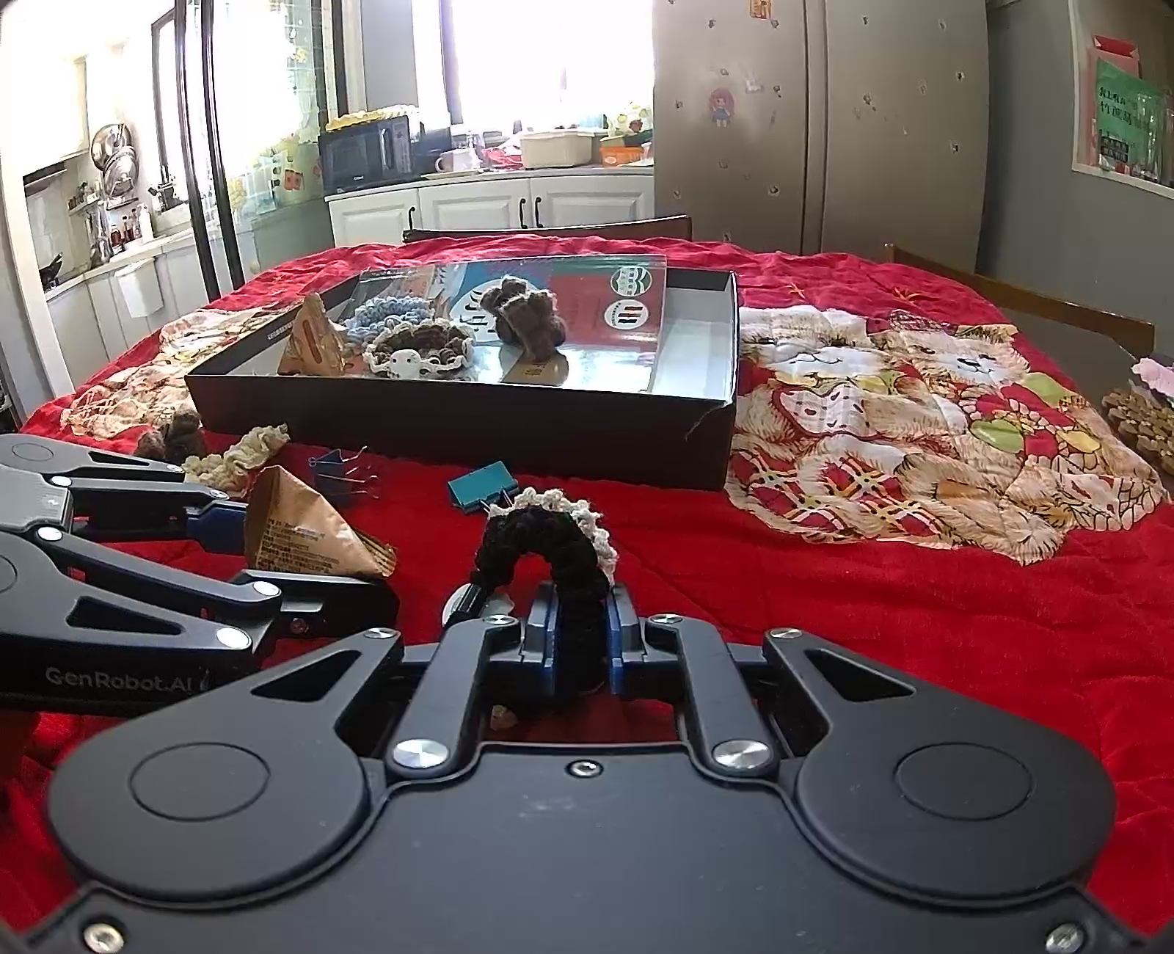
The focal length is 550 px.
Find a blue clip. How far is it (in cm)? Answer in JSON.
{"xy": [486, 485], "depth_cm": 22.2}
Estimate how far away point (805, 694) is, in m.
0.067
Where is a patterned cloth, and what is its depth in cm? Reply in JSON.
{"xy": [910, 428], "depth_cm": 25.5}
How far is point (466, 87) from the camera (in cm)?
192.9
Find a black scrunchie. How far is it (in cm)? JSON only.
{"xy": [540, 531], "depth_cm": 13.8}
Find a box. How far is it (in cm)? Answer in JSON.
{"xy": [666, 435], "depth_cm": 21.2}
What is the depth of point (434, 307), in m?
0.394
